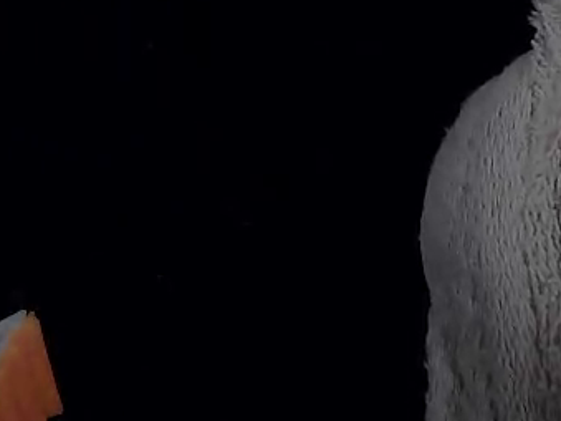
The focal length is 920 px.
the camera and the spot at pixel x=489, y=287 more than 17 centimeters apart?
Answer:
no
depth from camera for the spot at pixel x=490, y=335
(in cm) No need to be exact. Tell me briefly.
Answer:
The camera is 11 centimeters from the spot at pixel x=490, y=335.
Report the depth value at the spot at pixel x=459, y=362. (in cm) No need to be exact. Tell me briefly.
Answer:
It's about 12 centimeters away.
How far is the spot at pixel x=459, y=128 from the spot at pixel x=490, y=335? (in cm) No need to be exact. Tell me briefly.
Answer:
Close to 3 centimeters.
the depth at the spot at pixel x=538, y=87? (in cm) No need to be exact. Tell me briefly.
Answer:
About 12 centimeters from the camera.
